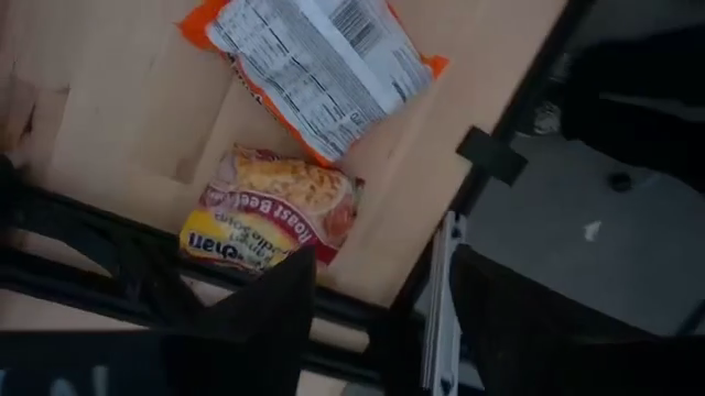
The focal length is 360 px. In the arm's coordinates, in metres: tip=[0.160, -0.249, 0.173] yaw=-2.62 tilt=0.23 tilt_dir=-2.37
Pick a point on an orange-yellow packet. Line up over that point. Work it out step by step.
Orange-yellow packet: pixel (332, 66)
Spot straight below the gripper: (322, 169)
Gap right in the picture ≈ 0.005 m
Gap up in the picture ≈ 0.066 m
Picture right, in the arm's axes = (cos(yaw), sin(yaw)) = (cos(-2.62), sin(-2.62)) = (-0.867, -0.498)
Picture up, in the arm's axes = (-sin(yaw), cos(yaw)) = (0.498, -0.867)
Move = gap right × picture right + gap up × picture up = 0.005 × (-0.867, -0.498) + 0.066 × (0.498, -0.867) = (0.029, -0.060) m
New position = tip + move = (0.160, -0.249) + (0.029, -0.060) = (0.189, -0.309) m
Distance to move = √(0.029² + (-0.060)²) = 0.067 m
Lined up already (within 0.02 m)? 0.067 ≥ 0.02, so no
